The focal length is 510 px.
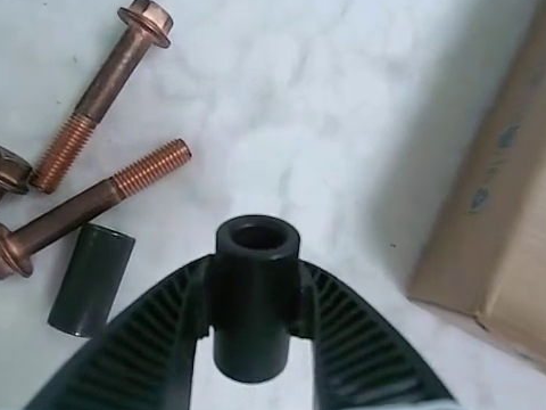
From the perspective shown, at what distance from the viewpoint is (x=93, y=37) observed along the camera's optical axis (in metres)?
0.191

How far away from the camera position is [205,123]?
0.623 ft

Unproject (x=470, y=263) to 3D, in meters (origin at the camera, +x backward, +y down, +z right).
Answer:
(-0.160, 0.018, 0.061)

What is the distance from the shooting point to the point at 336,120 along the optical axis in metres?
0.194

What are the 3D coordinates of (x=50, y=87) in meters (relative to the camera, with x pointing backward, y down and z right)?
(-0.188, -0.043, -0.081)

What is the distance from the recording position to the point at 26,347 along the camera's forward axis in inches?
6.96

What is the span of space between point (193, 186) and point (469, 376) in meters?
0.123

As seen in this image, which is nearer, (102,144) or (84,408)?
(84,408)

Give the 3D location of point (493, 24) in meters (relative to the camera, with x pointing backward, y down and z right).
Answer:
(-0.203, -0.072, 0.088)

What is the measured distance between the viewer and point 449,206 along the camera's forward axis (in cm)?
19.5

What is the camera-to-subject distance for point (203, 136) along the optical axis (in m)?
0.189

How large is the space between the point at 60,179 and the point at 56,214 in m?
0.015

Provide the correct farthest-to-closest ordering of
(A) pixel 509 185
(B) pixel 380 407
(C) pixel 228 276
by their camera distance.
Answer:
(A) pixel 509 185 → (C) pixel 228 276 → (B) pixel 380 407

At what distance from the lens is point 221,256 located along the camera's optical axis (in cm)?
12.0

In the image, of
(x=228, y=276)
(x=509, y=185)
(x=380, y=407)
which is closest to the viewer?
(x=380, y=407)

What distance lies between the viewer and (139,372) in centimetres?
9.2

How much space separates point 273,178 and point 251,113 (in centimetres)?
2.6

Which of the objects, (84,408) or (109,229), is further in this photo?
(109,229)

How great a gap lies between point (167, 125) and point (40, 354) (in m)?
0.090

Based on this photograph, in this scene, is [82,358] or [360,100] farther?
[360,100]

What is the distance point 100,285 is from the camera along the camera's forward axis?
6.59 inches

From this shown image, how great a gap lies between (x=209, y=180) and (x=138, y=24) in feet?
0.198
